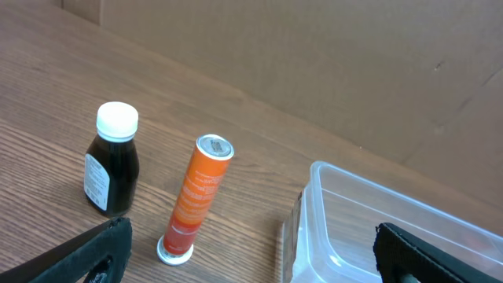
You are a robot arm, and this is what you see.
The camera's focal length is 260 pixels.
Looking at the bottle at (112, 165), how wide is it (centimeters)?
4.3 centimetres
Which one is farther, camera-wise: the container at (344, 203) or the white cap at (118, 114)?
the container
